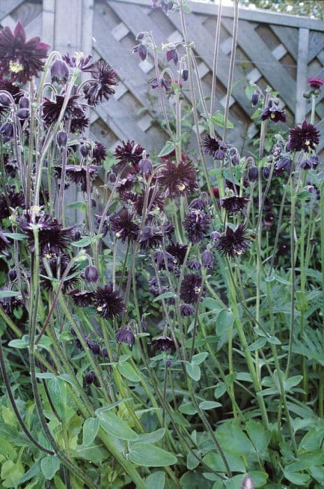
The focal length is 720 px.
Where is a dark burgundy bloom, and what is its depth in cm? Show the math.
Pixel: (46, 232)
Endpoints: (19, 219), (68, 245)
Apparent size = √((68 - 19)² + (245 - 219)²) = 55 px
Real size ≈ 4.8 cm
Distance = focal length × real size / apparent size = 720 × 4.8 / 55 = 62.8 cm
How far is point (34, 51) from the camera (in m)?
0.608
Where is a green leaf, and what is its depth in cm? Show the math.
Pixel: (150, 455)
Endpoints: (130, 451), (177, 461)
Apparent size = √((177 - 130)² + (461 - 451)²) = 48 px
Real size ≈ 4.7 cm
Distance = focal length × real size / apparent size = 720 × 4.7 / 48 = 70.5 cm
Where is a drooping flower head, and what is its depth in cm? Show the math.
Pixel: (100, 84)
Endpoints: (91, 105), (107, 64)
Apparent size = √((107 - 91)² + (105 - 64)²) = 44 px
Real size ≈ 4.5 cm
Distance = focal length × real size / apparent size = 720 × 4.5 / 44 = 73.6 cm
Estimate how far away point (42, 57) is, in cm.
61.1
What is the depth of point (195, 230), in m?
0.768
